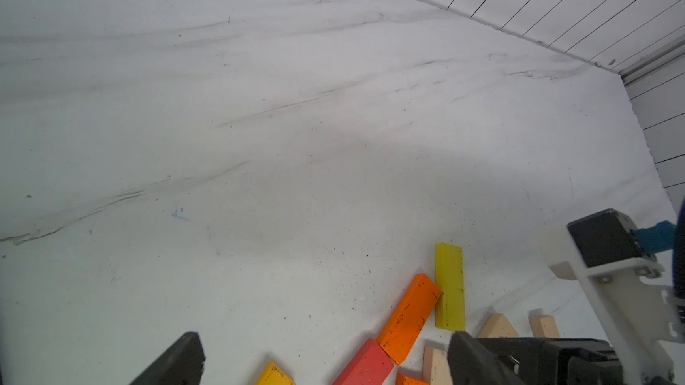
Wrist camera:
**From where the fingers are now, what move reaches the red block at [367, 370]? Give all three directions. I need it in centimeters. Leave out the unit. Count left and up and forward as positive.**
[-4.5, -16.1, 8.9]

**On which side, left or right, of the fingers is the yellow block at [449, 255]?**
right

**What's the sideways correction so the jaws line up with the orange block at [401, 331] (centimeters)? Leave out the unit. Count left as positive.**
-8.4

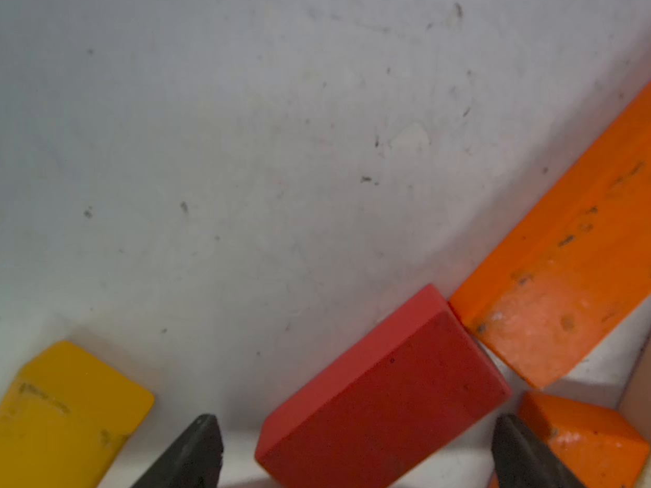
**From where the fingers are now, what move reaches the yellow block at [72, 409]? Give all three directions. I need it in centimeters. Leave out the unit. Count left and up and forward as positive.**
[6.6, 1.5, -0.6]

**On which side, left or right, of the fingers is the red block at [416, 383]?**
right

